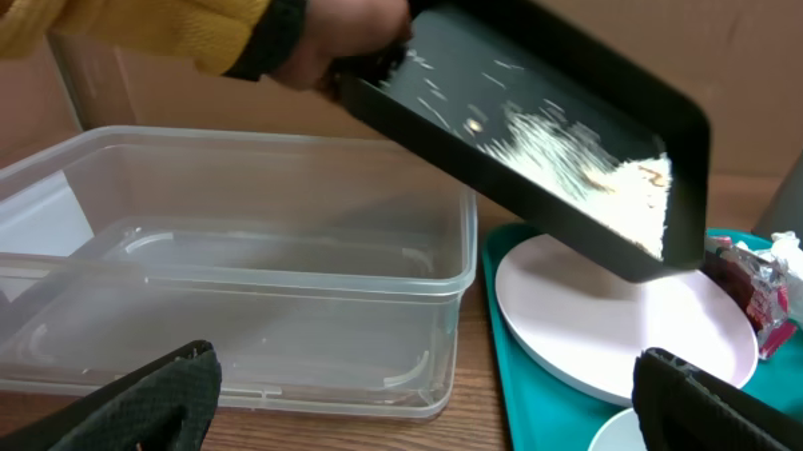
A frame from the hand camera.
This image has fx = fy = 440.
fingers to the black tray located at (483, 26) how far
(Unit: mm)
338
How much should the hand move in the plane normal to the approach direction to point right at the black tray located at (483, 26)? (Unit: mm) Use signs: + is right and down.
46, -53
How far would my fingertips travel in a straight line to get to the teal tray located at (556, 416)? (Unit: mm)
211
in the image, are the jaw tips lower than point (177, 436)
no
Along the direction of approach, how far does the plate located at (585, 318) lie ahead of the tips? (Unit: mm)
196
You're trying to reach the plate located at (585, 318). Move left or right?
right
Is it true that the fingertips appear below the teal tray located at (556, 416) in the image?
no
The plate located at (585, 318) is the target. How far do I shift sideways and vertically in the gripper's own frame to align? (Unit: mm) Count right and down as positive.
122, 150
